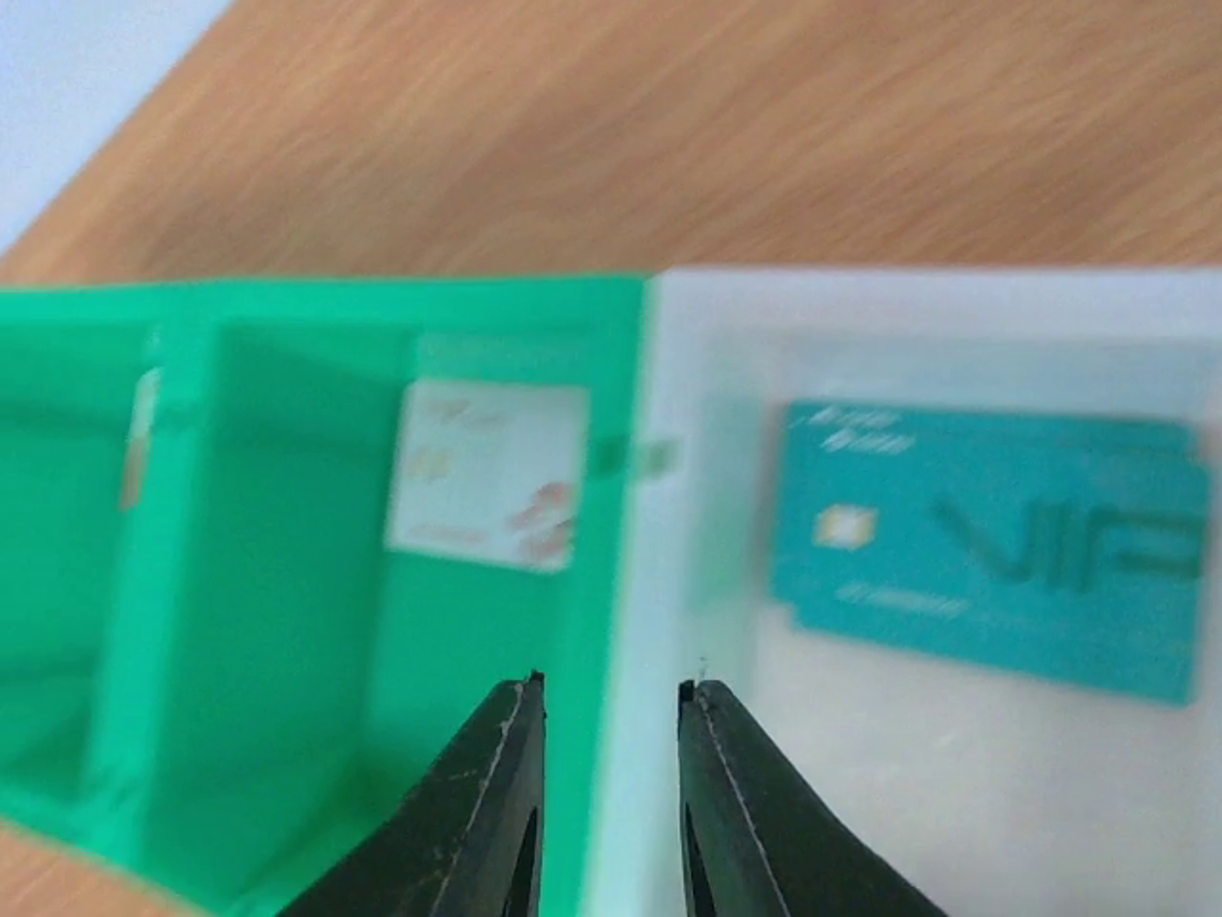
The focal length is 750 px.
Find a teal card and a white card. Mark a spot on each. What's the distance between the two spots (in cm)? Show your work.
Teal card: at (1037, 554), depth ≈ 16.8 cm
White card: at (489, 457), depth ≈ 22.9 cm
Offset in the image plane ≈ 13.5 cm
Depth offset = 22.9 − 16.8 = 6.1 cm
Total distance = √(offset in the image plane² + depth offset²) = √(13.5² + 6.1²) = 14.8 cm
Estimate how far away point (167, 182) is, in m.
0.313
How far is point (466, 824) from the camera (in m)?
0.061
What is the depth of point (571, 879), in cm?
13.0
